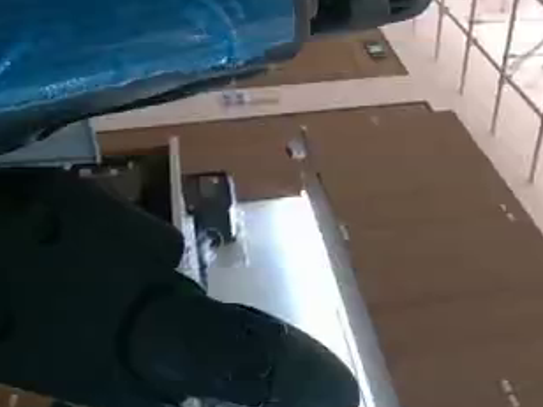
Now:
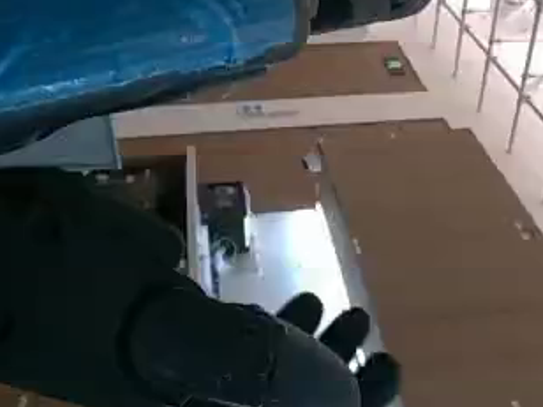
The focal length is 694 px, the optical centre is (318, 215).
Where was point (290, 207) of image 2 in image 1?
[275, 195]
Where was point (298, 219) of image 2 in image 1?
[284, 207]
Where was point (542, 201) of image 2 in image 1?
[527, 181]
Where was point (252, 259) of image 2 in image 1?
[239, 249]
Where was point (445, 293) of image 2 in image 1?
[432, 276]
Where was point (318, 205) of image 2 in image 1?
[303, 192]
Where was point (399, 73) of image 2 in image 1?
[380, 57]
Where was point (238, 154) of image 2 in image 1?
[222, 143]
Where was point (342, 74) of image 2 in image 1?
[324, 60]
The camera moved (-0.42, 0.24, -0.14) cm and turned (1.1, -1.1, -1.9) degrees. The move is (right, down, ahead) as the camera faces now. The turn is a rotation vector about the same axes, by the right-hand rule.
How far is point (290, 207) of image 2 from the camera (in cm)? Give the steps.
Match in image 1: (275, 195)
Lens distortion: small
With the camera's turn undone = (275, 195) rotated by (-1.1, 1.1, 1.9) degrees = (289, 207)
Disparity in x = 289 - 290 = -1 px, too small to triangulate
Depth by eye ≈ 370.1 cm
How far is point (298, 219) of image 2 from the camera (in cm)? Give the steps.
Match in image 1: (284, 207)
Lens distortion: small
With the camera's turn undone = (284, 207) rotated by (-1.1, 1.1, 1.9) degrees = (297, 219)
Disparity in x = 297 - 298 = -1 px, too small to triangulate
Depth by eye ≈ 366.8 cm
